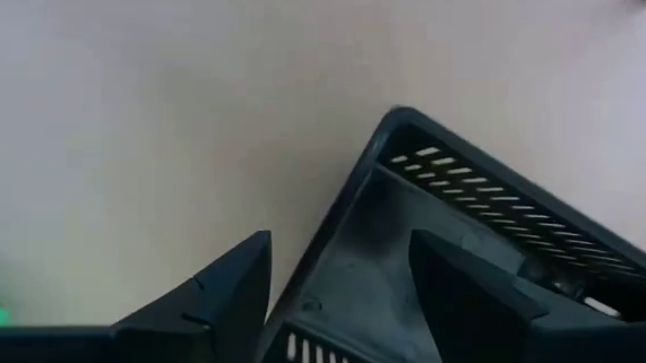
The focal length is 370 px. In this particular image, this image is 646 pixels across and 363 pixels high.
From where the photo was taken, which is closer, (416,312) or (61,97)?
(61,97)

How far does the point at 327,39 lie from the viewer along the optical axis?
0.542 feet

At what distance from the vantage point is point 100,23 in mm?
155

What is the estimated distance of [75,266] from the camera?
6.41 inches

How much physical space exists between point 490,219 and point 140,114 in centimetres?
16.6

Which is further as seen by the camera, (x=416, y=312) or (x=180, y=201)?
(x=416, y=312)

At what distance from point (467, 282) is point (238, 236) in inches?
4.55

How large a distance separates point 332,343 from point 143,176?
0.123 metres

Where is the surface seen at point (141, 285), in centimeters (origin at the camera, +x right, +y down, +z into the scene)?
(-8.3, 4.8, 16.7)

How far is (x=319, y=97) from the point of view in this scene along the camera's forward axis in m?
0.167

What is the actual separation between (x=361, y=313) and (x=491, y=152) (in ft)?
0.339

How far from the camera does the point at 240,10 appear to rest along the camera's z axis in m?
0.160

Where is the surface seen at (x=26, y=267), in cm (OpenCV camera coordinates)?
(-13.3, 3.9, 16.1)

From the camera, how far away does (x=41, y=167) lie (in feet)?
0.517

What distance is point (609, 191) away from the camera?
0.187 metres

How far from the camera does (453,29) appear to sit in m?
0.171

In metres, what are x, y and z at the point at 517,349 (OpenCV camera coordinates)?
(0.034, 0.029, 0.063)

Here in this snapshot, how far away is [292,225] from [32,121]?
12.1 centimetres

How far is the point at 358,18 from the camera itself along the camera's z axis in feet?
0.544

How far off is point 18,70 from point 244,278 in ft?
0.501
